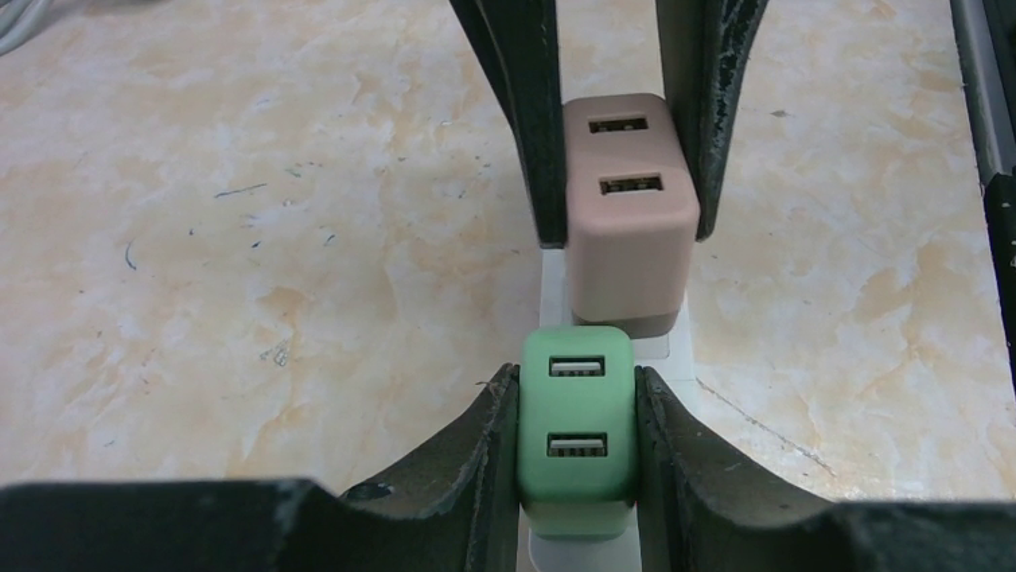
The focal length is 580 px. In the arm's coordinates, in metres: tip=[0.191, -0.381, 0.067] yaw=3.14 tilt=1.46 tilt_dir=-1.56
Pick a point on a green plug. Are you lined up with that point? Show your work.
Green plug: pixel (576, 462)
Where the gripper would land, going straight down: (580, 382)
Gap right in the image: about 0.002 m
Gap up in the image: about -0.028 m
Image right, in the arm's axes = (cos(yaw), sin(yaw)) = (cos(3.14), sin(3.14)) = (-1.000, 0.002)
Image up, in the arm's axes = (-sin(yaw), cos(yaw)) = (-0.002, -1.000)
Move = gap right * image right + gap up * image up = 0.002 * (-1.000, 0.002) + (-0.028) * (-0.002, -1.000) = (-0.002, 0.028) m
Target = tip + move = (0.191, -0.381) + (-0.002, 0.028) = (0.189, -0.353) m
Distance to move = sqrt((-0.002)^2 + 0.028^2) = 0.028 m
Lined up (within 0.02 m)? 0.028 >= 0.02, so no
